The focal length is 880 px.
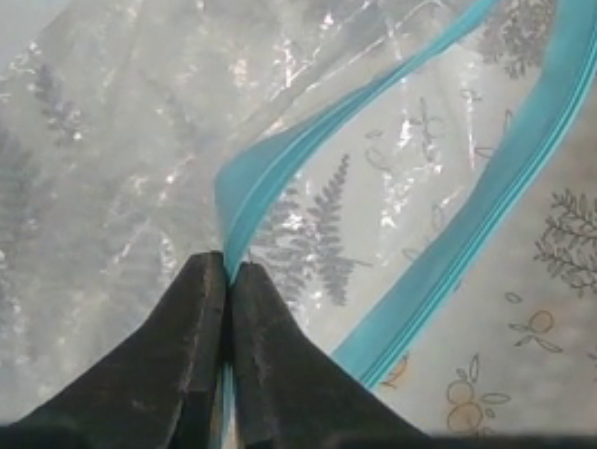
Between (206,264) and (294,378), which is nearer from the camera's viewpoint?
(294,378)

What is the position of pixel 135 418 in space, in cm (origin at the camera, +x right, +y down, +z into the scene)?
(-1.5, 1.8, 8.2)

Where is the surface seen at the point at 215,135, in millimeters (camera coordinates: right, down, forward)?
(-25, -27, 262)

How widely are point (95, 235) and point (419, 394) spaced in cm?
12.2

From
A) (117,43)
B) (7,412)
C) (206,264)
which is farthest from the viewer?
(7,412)

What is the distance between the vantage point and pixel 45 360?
0.878ft

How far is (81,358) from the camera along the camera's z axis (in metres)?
0.270

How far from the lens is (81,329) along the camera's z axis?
0.268 meters

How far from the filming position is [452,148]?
0.924 ft

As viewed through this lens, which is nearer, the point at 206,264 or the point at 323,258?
the point at 206,264

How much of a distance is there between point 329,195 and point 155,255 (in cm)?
5.7

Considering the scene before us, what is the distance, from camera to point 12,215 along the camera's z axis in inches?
9.99

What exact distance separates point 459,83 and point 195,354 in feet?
0.641

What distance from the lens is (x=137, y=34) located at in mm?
249

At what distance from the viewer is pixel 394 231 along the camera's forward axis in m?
0.284

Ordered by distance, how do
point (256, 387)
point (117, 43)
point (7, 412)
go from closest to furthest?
1. point (256, 387)
2. point (117, 43)
3. point (7, 412)

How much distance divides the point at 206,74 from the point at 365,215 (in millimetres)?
68

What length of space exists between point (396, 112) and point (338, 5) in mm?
38

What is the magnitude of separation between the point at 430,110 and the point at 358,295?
63mm

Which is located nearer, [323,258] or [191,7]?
[191,7]

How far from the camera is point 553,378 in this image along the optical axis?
1.026 feet

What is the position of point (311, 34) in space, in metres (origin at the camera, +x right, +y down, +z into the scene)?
(0.004, -0.057, 0.261)

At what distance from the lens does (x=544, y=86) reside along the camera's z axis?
28.2 cm
